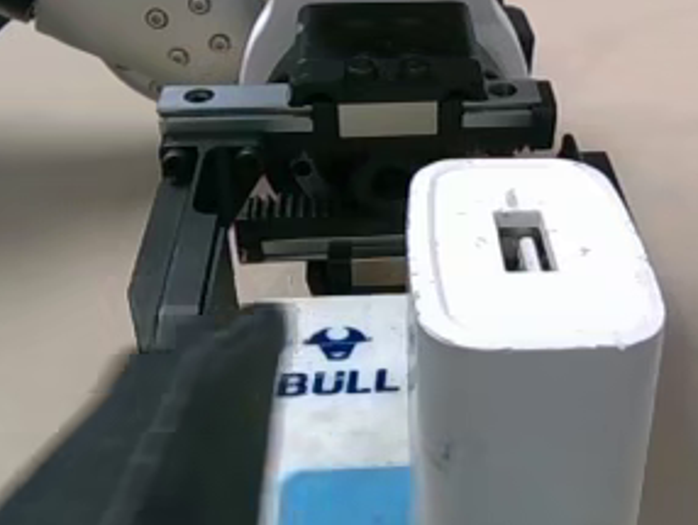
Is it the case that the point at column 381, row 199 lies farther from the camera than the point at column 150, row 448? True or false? True.
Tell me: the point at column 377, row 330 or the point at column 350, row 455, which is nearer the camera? When the point at column 377, row 330 and the point at column 350, row 455 are compared by distance to the camera, the closer is the point at column 350, row 455.
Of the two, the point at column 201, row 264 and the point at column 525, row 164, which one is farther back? Comparing the point at column 525, row 164 and the point at column 201, row 264, the more distant object is the point at column 201, row 264.
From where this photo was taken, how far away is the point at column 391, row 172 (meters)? The camera's distance to the point at column 391, row 172 comes out to 0.183 m.
